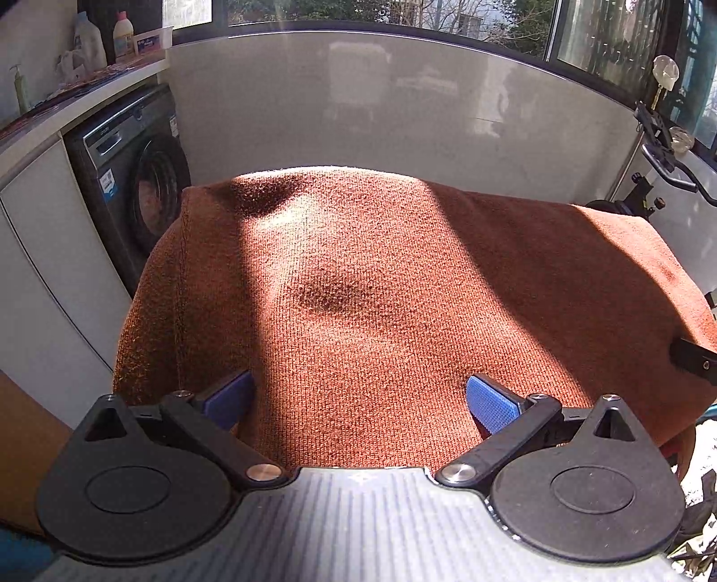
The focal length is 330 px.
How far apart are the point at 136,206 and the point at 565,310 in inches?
44.82

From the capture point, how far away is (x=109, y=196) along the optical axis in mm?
745

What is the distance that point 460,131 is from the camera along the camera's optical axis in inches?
51.31

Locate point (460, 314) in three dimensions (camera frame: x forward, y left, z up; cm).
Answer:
(17.0, -5.2, -0.9)

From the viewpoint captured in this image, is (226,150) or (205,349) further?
(226,150)

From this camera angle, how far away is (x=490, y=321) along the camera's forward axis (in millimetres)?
168

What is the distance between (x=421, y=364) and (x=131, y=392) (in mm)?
149

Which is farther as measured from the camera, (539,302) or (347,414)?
(539,302)

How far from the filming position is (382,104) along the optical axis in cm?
120.9

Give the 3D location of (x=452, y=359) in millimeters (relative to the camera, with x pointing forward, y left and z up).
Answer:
(153, -44, -30)

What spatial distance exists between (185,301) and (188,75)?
1.38m

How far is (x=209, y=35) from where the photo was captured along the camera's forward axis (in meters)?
0.96

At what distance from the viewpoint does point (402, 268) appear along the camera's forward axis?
7.19 inches

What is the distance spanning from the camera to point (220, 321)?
0.16 metres

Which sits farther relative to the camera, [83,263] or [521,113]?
[521,113]

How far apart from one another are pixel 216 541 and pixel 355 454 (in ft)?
0.28

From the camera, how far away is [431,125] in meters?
1.28
